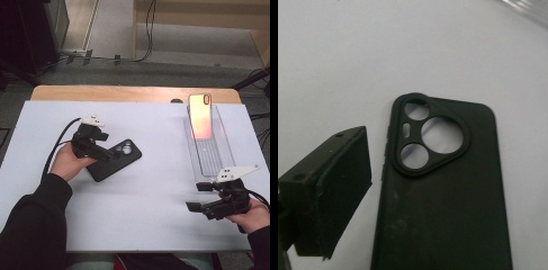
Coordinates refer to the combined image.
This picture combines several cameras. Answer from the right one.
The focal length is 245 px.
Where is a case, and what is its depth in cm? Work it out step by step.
Pixel: (442, 191)
Edges: (383, 181), (502, 181)
Size in the image = 502 − 383 = 119 px
Physical size ≈ 7.5 cm
Depth = focal length × physical size ÷ size in the image = 245 × 7.5 ÷ 119 = 15.4 cm
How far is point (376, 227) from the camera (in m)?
0.132
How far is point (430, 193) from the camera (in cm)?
14.5
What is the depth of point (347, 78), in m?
0.186
